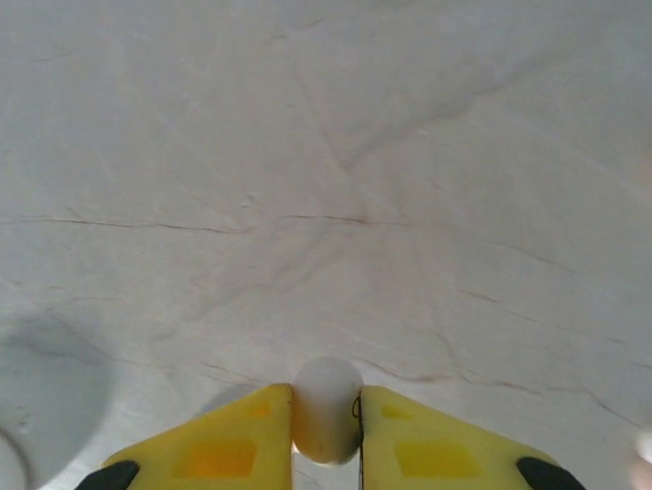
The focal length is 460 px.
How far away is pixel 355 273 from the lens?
0.470ft

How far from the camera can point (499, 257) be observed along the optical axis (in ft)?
0.44

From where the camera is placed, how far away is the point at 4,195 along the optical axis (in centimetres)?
16.1

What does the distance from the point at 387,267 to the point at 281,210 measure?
0.121 ft

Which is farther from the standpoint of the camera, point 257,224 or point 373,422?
point 257,224

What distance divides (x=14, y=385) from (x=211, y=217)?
0.366 feet

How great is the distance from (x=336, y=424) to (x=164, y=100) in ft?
0.36

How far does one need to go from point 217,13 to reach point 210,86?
0.02 m

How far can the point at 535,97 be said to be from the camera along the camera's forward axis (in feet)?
0.40

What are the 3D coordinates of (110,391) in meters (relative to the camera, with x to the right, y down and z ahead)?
(-0.081, 0.055, 0.172)

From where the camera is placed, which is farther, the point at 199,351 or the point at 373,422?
the point at 199,351

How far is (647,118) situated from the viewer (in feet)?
0.39

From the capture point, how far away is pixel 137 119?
14.5 centimetres

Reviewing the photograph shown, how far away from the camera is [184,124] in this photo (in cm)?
14.3

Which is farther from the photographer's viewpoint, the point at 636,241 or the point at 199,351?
the point at 199,351

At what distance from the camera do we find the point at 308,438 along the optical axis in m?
0.09

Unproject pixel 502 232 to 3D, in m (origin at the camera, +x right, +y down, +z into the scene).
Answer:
(0.050, -0.004, 0.132)

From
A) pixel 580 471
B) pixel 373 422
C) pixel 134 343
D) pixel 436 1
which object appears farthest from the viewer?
pixel 134 343

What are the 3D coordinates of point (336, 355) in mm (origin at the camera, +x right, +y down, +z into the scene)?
(3, 36, 151)

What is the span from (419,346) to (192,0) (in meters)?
0.12

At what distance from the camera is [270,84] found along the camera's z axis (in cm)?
13.5

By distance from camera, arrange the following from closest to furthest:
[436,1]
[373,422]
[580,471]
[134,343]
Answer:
[373,422]
[436,1]
[580,471]
[134,343]

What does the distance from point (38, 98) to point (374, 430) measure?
15.0 centimetres
